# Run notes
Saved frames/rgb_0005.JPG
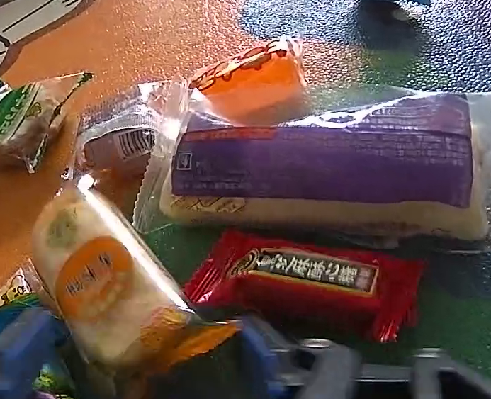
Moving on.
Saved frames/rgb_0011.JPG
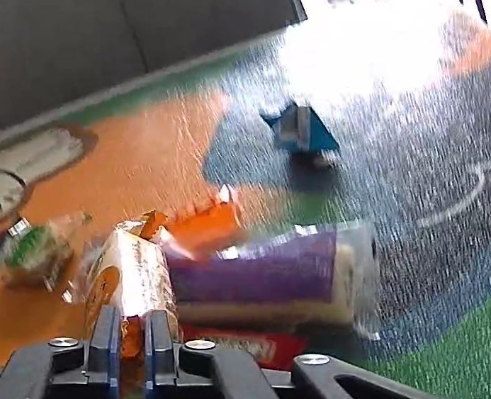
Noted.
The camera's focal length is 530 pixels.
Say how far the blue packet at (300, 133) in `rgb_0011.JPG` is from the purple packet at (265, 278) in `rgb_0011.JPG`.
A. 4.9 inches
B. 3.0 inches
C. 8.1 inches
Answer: A.
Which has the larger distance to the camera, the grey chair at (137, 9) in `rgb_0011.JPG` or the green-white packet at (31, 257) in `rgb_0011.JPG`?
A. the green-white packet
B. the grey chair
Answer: B.
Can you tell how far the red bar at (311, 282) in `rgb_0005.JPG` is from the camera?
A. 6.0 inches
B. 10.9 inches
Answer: A.
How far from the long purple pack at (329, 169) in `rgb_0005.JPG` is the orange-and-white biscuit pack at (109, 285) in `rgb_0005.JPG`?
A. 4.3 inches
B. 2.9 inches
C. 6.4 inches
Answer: B.
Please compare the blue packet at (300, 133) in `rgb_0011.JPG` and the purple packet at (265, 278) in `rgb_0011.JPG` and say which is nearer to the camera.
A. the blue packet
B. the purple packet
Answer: B.
